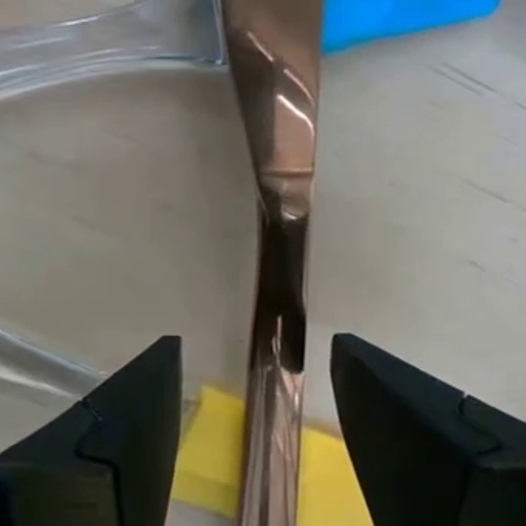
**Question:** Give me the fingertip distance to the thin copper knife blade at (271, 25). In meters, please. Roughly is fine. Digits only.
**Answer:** 0.07

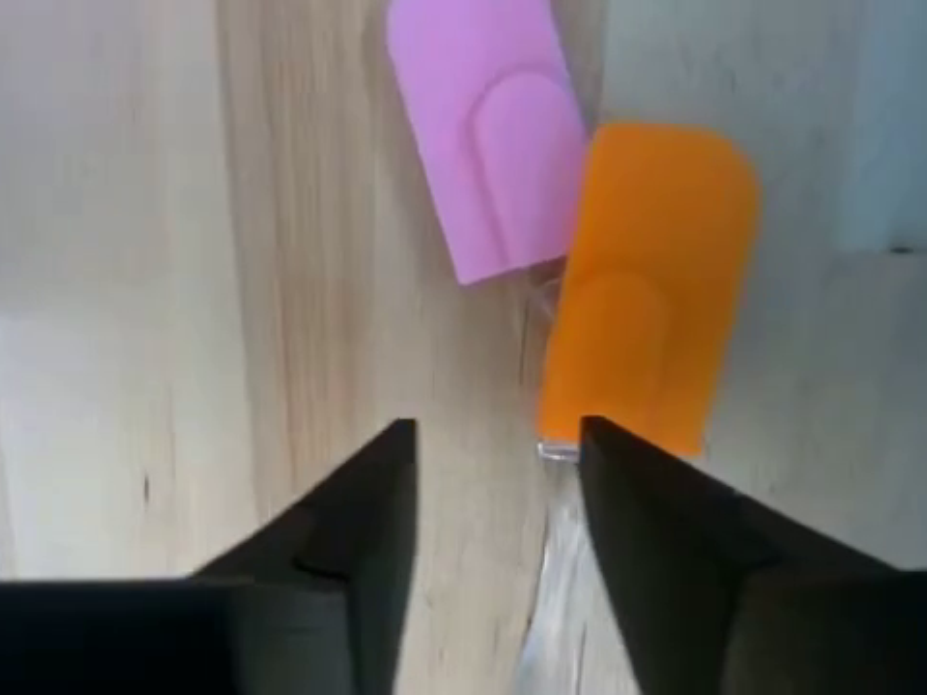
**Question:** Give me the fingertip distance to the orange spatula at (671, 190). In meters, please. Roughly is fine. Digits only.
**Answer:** 0.05

